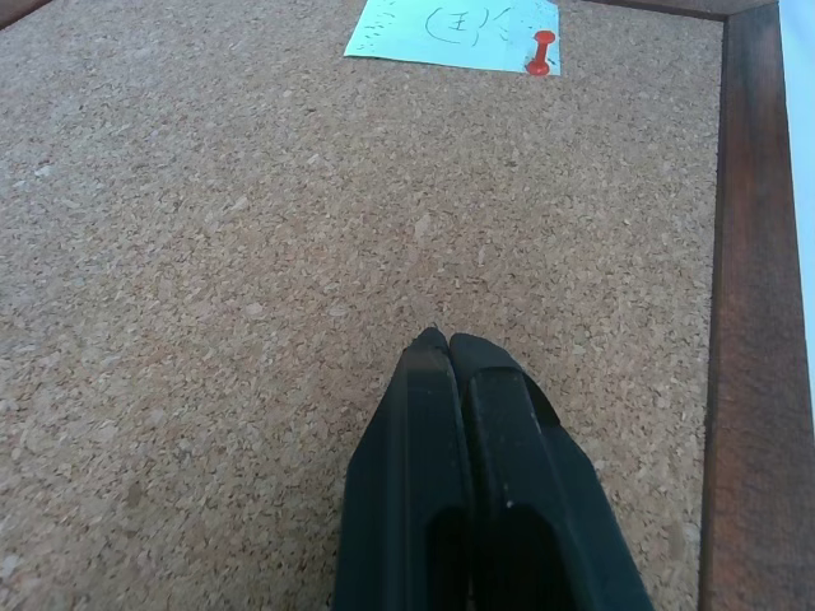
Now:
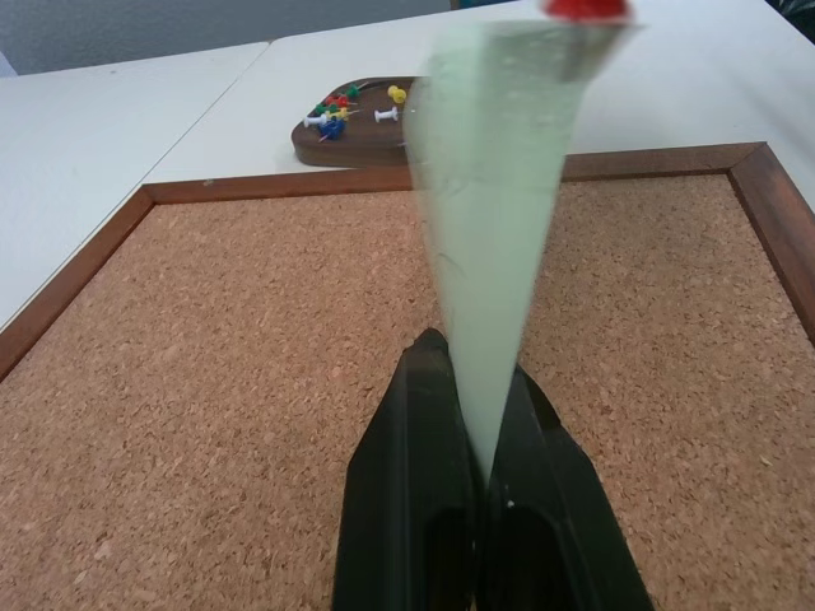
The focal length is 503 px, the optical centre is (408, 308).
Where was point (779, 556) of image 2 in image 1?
[601, 280]
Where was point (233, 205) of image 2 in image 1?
out of view
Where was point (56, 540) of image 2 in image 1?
[5, 158]
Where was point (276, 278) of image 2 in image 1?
[260, 16]
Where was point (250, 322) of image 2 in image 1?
[223, 44]
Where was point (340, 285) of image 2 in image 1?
[316, 33]
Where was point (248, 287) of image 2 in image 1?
[231, 17]
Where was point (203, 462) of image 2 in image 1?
[146, 131]
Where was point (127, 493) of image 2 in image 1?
[74, 140]
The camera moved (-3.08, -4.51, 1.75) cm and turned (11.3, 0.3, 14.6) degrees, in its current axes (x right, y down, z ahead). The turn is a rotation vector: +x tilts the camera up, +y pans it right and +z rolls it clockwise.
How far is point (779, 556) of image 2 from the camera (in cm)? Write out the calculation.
Match in image 1: (601, 280)
Lens distortion: small
Without the rotation = (601, 280) rotated by (-11.3, -0.3, -14.6) degrees = (597, 331)
Disparity in y = 331 - 556 = -225 px
Pixels from centre = 331 - 308 = 23 px
Depth = (focal length * move down - pixels from centre * move ahead) / disparity = (503 * (-4.51) - 23 * 1.75) / (-225) = (-2268.53 - 40.25) / (-225) = -2308.78 / (-225) = 10.3 cm
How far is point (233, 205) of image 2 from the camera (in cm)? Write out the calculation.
Match in image 1: out of view, so can't triangulate
Depth by eye ~ 23.9 cm
